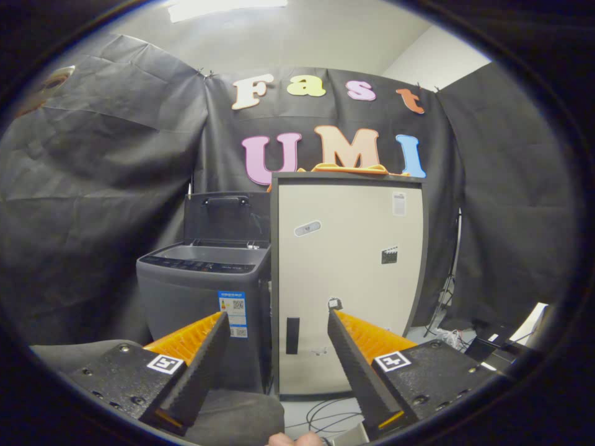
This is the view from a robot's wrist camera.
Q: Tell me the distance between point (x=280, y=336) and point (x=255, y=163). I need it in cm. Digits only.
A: 88.1
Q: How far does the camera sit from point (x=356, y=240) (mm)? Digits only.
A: 432
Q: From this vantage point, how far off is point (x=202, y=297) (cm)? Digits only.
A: 40.2
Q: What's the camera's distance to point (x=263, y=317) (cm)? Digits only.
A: 46.3
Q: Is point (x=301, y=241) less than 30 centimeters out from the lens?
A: No.
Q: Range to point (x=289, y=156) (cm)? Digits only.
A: 96.8
